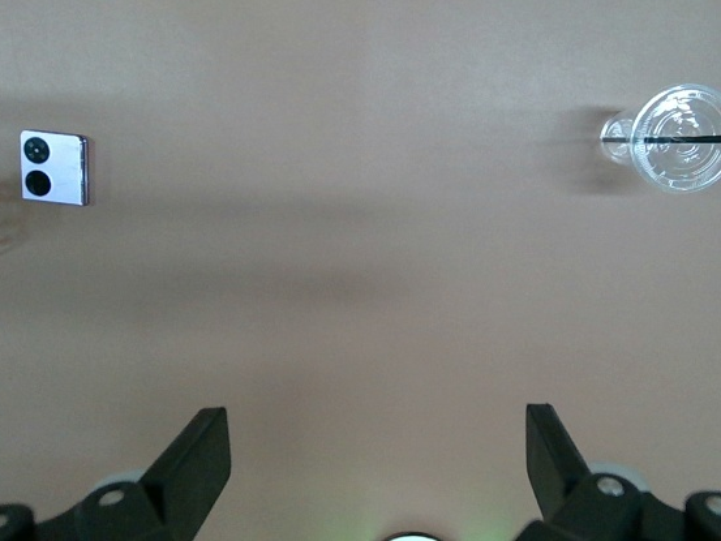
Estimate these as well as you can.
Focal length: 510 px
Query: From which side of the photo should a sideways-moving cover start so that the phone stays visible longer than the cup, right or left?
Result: right
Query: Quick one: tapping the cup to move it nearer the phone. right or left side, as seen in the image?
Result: right
